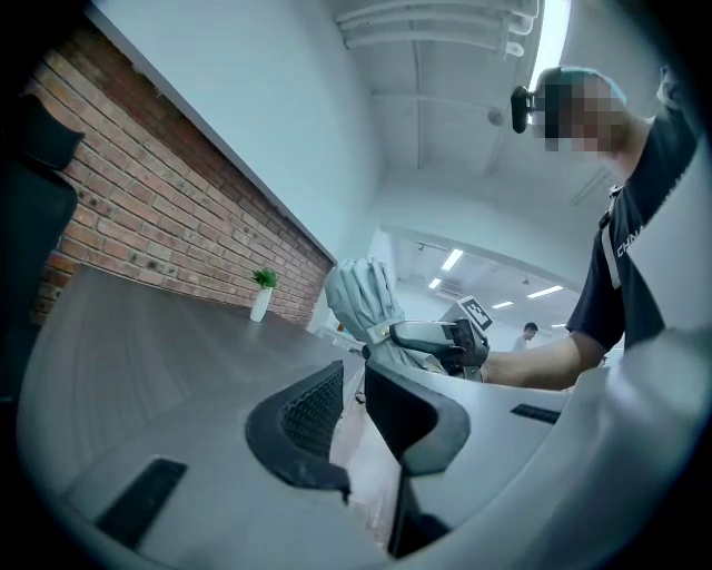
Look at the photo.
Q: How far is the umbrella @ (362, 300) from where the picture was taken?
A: 0.189 metres
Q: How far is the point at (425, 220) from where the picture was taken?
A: 1.883 metres
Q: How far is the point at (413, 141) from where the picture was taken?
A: 1.728 metres
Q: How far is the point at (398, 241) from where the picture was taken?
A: 3.930 metres
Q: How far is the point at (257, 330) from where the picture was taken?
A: 0.727 metres
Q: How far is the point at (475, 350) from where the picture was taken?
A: 0.167 metres
